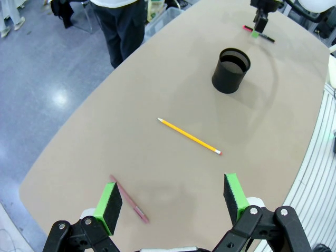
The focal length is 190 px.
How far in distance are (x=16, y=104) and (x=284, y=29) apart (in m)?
2.384

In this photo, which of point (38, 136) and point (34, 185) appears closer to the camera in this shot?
point (34, 185)

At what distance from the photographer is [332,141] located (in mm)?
593

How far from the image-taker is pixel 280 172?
439mm

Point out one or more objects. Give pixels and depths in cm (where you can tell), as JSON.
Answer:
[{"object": "pinkish-red cap", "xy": [246, 27], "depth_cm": 61.1}, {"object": "reddish-brown pen", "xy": [128, 199], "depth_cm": 42.3}, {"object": "black mesh pen holder", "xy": [231, 69]}, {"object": "yellow-orange pen", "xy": [188, 136], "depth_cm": 47.3}]

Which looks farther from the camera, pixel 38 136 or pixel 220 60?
pixel 38 136

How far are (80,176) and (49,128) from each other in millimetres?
1386

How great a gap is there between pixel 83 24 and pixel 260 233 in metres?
2.524

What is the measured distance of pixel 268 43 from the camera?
0.591 m

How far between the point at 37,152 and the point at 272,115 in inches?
70.08

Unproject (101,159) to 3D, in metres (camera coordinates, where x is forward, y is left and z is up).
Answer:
(0.460, 0.170, -0.084)

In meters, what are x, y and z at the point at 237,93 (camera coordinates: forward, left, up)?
(0.519, -0.197, 0.095)

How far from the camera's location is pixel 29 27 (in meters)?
2.077

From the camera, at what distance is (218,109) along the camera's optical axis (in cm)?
50.2

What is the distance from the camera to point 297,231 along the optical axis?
0.231 feet

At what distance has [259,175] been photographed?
438 mm

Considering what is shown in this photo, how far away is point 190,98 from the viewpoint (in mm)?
514

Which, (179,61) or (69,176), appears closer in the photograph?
(69,176)
